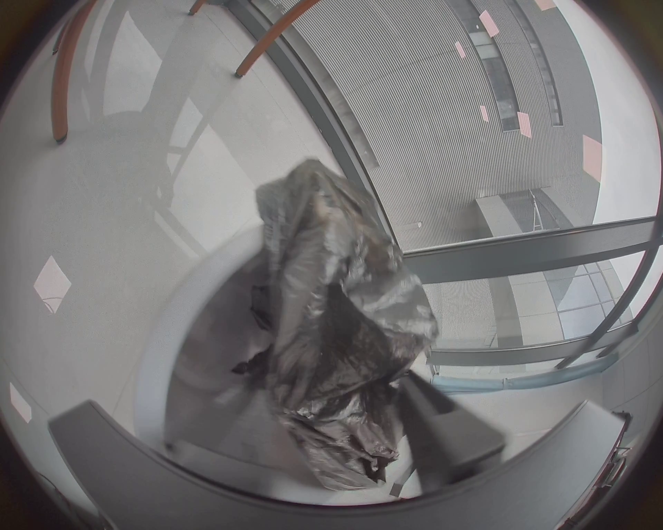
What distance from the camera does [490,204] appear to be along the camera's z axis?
0.578 meters

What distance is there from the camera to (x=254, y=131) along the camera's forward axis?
1.083 feet

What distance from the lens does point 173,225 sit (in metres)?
0.209

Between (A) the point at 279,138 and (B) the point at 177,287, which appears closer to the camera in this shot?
(B) the point at 177,287

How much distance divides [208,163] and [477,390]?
3.067 meters

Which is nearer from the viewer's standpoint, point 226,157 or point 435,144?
point 226,157

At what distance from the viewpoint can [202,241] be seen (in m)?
0.244

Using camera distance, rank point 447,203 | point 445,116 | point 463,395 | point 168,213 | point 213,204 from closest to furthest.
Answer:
1. point 168,213
2. point 213,204
3. point 445,116
4. point 447,203
5. point 463,395

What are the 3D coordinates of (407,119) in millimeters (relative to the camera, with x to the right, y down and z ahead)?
(269, -507, 488)

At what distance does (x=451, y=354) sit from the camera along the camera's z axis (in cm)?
158.6

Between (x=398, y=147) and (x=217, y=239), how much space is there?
25.89 inches

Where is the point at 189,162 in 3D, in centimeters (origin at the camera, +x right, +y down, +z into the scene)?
(-23.4, -17.0, 22.5)

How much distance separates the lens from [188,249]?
225mm

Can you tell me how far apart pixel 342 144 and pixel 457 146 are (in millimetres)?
427

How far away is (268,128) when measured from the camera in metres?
0.363

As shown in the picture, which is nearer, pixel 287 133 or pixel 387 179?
pixel 287 133

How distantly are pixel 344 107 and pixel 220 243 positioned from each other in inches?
24.46

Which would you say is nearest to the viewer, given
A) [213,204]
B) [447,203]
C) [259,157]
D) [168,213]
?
[168,213]

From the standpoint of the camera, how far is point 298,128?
0.449 m

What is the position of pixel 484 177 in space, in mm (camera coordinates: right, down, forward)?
(599, -342, 518)

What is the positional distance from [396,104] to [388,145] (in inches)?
6.02

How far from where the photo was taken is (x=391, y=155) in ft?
1.940
